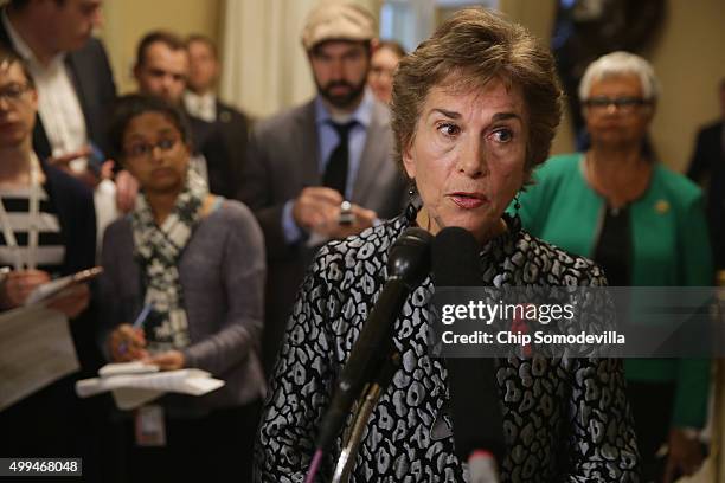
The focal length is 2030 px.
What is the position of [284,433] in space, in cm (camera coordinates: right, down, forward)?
(-11, 26, 280)

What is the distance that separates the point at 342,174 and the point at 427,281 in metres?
2.80

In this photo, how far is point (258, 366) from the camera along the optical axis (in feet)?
16.7

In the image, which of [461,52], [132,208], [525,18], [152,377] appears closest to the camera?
[461,52]

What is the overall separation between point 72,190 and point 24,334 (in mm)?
554

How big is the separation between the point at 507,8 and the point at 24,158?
7.08 m

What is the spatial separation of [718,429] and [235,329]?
140 centimetres

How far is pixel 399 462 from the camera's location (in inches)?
107

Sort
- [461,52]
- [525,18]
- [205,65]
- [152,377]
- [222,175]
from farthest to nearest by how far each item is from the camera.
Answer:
[525,18]
[205,65]
[222,175]
[152,377]
[461,52]

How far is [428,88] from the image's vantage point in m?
2.80

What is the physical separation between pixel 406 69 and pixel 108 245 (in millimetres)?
2457

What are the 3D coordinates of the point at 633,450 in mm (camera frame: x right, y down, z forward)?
(369, 285, 2775)

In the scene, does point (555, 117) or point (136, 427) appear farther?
point (136, 427)

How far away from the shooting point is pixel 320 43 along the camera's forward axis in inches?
228

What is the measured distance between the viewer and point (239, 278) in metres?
4.92

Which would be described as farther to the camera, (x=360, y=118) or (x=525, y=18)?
(x=525, y=18)

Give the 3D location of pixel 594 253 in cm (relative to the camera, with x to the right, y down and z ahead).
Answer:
(55, 3, 482)

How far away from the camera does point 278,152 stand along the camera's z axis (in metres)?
5.77

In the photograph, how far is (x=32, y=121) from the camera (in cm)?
475

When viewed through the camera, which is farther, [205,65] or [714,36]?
[714,36]

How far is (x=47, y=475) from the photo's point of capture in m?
3.39

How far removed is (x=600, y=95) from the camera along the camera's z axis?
497 cm

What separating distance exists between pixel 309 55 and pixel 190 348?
1420 millimetres
